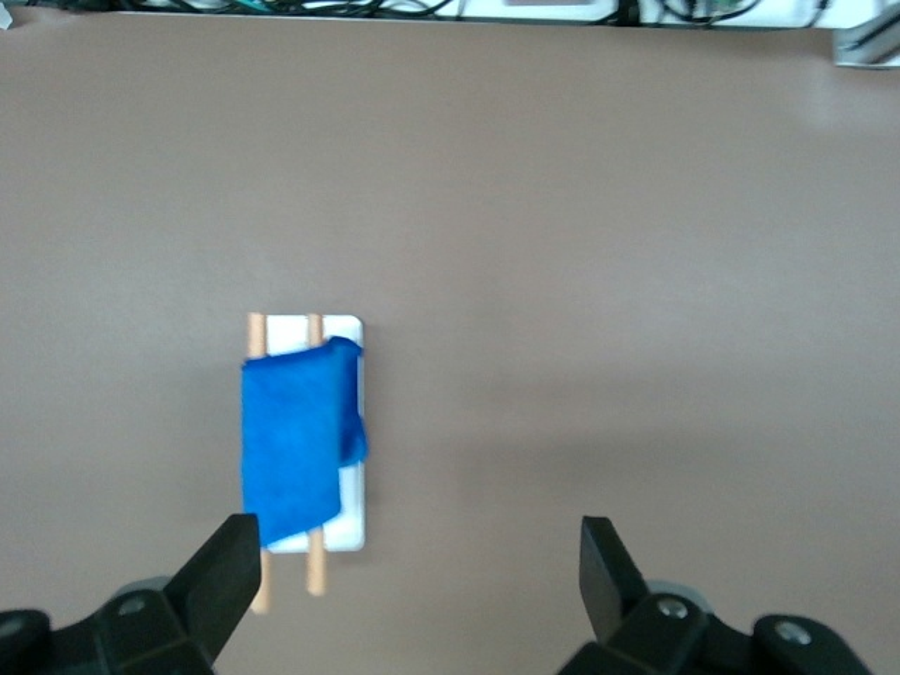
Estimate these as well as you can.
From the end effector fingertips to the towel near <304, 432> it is 30 cm.
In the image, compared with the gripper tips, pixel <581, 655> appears lower.
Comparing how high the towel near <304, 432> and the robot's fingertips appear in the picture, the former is higher.
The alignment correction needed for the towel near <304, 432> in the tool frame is 11 cm left and 3 cm down.
